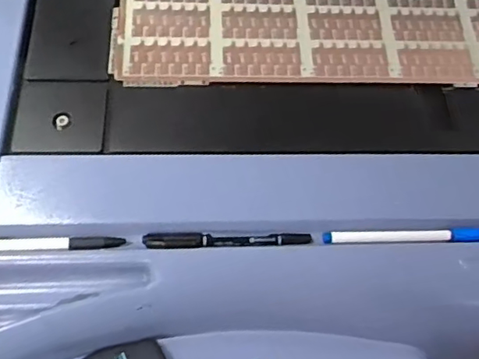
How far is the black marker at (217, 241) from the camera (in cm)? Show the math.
Edges: (142, 240), (313, 240)
True span across the view: about 14.3 cm
Span in the image = 313 - 142 = 171 px
Focal length: about 560 px
Distance from the camera = focal length * true span / span in the image = 560 * 14.3 / 171 = 46.8 cm
